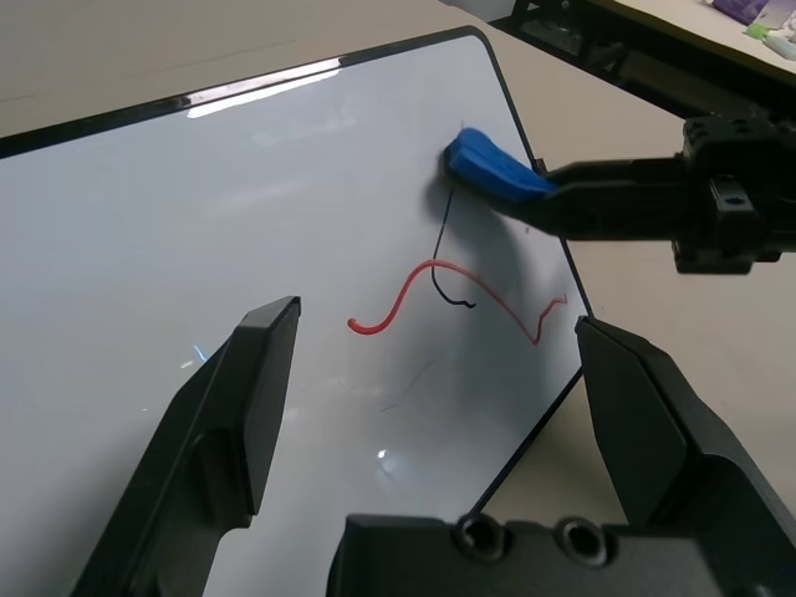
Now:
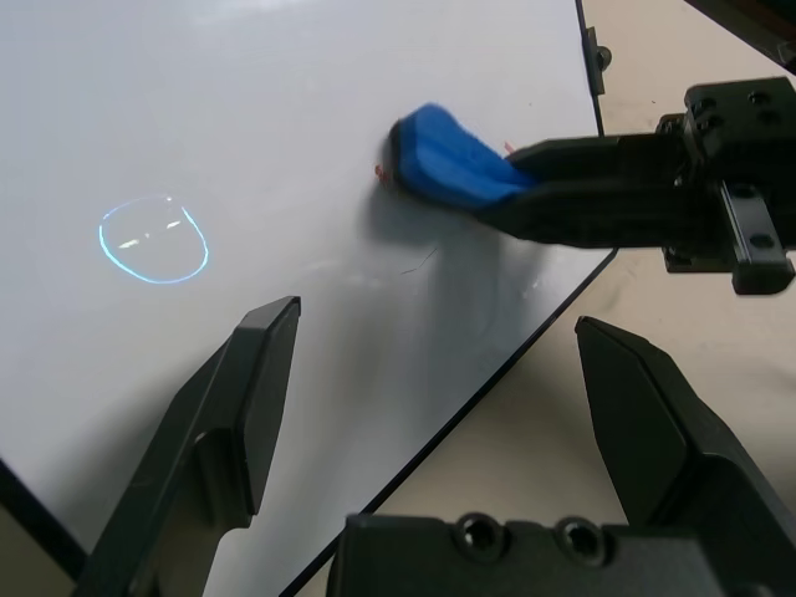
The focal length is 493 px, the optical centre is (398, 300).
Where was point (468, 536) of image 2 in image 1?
on the gripper
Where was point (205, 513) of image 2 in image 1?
on the gripper
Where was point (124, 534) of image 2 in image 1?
on the gripper
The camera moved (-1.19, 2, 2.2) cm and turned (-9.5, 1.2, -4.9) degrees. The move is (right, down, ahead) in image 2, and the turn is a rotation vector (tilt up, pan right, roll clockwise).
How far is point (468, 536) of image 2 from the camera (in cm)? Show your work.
In image 1: it moves with the camera, so can't triangulate
Depth ~ 5.9 cm
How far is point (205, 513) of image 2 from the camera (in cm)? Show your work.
In image 1: it moves with the camera, so can't triangulate
Depth ~ 7.9 cm
